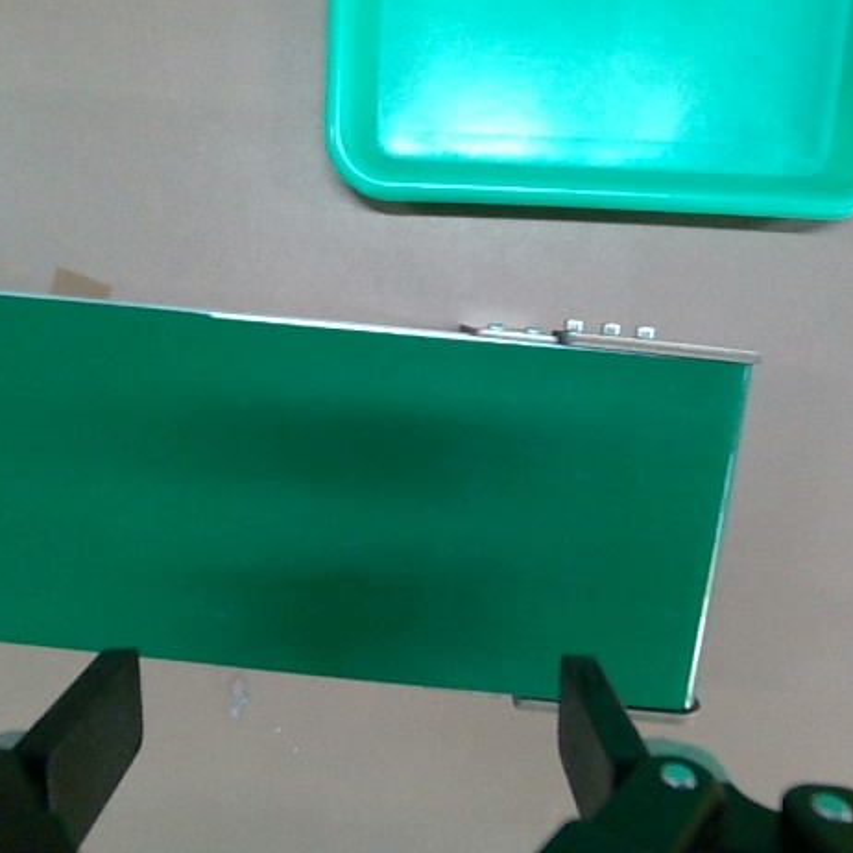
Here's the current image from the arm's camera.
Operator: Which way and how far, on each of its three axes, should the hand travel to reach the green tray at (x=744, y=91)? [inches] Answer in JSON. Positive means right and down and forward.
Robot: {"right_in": 6.7, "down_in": -7.4, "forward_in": 7.2}
